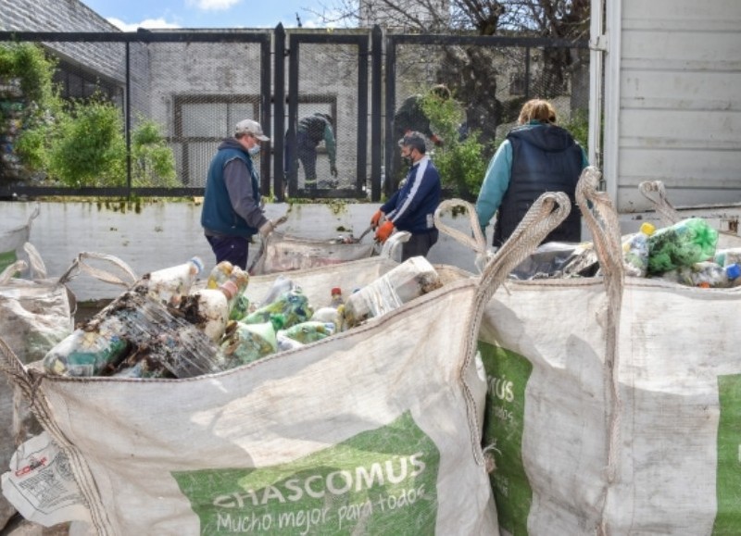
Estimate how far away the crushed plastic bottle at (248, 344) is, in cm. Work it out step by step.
Endpoints: (219, 346), (277, 346)
Real size ~ 13.9 cm
Size in the image = 277 - 219 = 58 px
Focal length ~ 860 px
Distance = focal length * real size / size in the image = 860 * 13.9 / 58 = 206.1 cm
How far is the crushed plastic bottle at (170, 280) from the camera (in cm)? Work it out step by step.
Endpoints: (145, 285), (204, 265)
Real size ~ 15.8 cm
Size in the image = sqrt((204 - 145)**2 + (285 - 265)**2) = 62 px
Distance = focal length * real size / size in the image = 860 * 15.8 / 62 = 219.2 cm
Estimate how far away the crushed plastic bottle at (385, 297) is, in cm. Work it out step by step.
Endpoints: (341, 318), (435, 268)
Real size ~ 27.8 cm
Size in the image = sqrt((435 - 341)**2 + (318 - 268)**2) = 106 px
Distance = focal length * real size / size in the image = 860 * 27.8 / 106 = 225.5 cm
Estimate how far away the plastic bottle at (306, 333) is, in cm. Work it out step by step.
Endpoints: (286, 337), (333, 324)
Real size ~ 13.0 cm
Size in the image = sqrt((333 - 286)**2 + (337 - 324)**2) = 49 px
Distance = focal length * real size / size in the image = 860 * 13.0 / 49 = 228.2 cm
